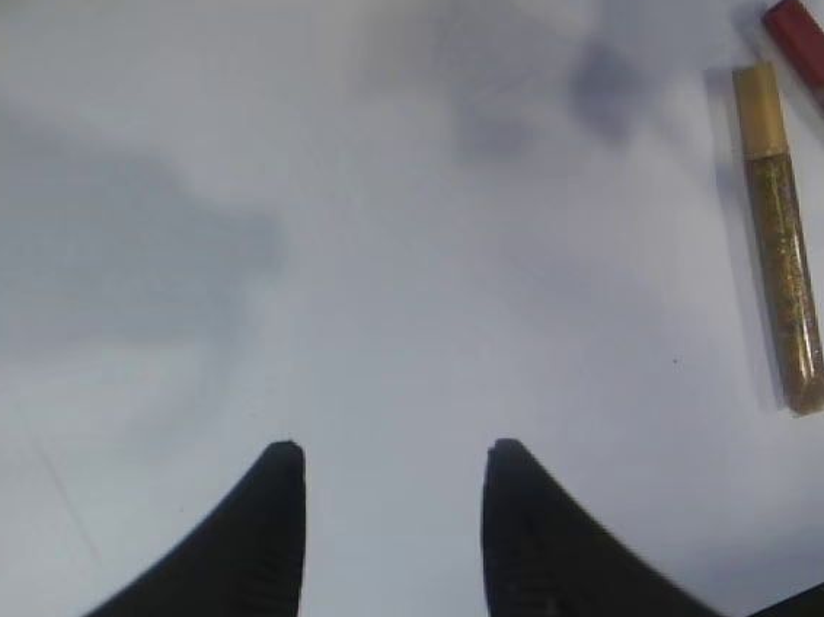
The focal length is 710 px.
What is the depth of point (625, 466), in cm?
26.9
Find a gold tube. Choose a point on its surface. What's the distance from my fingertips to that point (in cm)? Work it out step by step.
Where the fingertips would meet: pixel (394, 491), depth ≈ 12.0 cm
Gold tube: pixel (778, 239), depth ≈ 25.8 cm
Forward = object depth - fingertip depth = 25.8 - 12.0 = 13.8 cm
Right of the fingertips ≈ 14.0 cm
Down from the fingertips ≈ -5.4 cm
Distance = √(forward² + right² + down²) = √(13.8² + 14.0² + (-5.4)²) = 20.4 cm
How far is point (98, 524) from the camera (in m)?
0.246
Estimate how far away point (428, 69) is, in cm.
24.5
